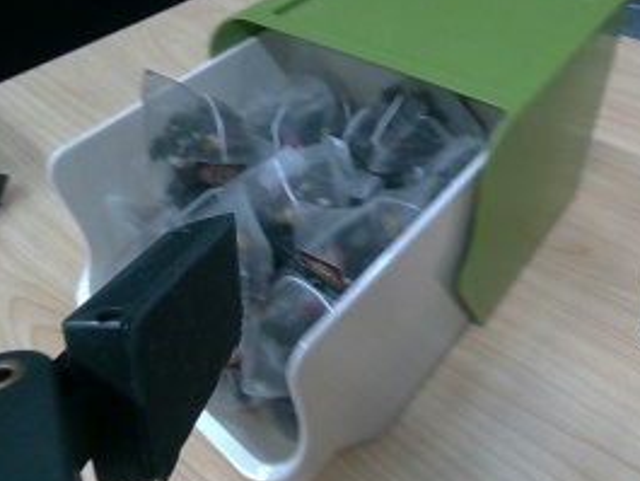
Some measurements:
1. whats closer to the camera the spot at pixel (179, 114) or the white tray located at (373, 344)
Should be the white tray located at (373, 344).
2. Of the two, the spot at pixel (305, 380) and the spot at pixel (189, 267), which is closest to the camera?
Going with the spot at pixel (189, 267).
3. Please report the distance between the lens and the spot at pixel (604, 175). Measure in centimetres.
31.5 cm from the camera.
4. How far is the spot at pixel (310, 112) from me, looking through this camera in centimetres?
The spot at pixel (310, 112) sits about 22.8 cm away.
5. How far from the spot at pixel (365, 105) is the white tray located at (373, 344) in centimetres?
That's roughly 12.2 cm.
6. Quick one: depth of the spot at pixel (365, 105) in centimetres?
The camera is 24.4 cm from the spot at pixel (365, 105).
